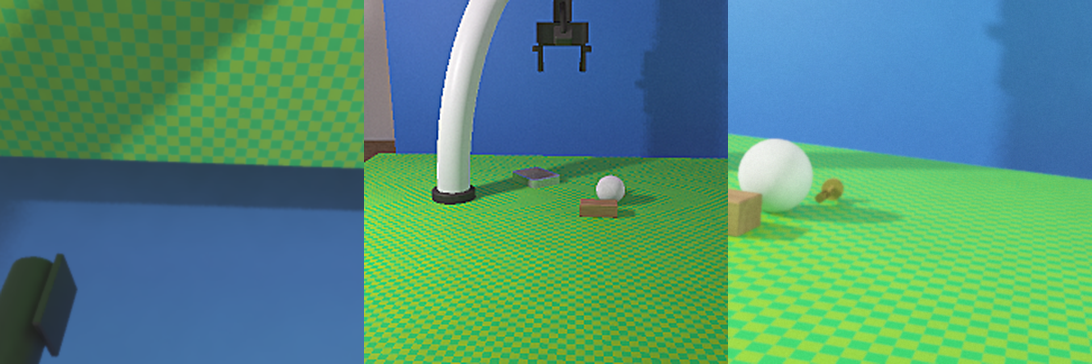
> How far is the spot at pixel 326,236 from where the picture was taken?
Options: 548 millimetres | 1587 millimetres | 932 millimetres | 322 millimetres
548 millimetres
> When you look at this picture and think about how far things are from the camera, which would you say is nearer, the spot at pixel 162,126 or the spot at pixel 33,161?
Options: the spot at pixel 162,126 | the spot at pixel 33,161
the spot at pixel 162,126
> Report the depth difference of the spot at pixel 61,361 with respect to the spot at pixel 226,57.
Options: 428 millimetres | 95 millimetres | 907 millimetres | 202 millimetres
95 millimetres
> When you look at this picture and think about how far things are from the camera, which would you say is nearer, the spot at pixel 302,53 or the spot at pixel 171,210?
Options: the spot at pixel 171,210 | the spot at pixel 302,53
the spot at pixel 302,53
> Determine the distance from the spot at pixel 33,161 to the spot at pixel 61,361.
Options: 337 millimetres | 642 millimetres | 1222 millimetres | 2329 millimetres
337 millimetres
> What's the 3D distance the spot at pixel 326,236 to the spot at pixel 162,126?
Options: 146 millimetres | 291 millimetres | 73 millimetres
291 millimetres
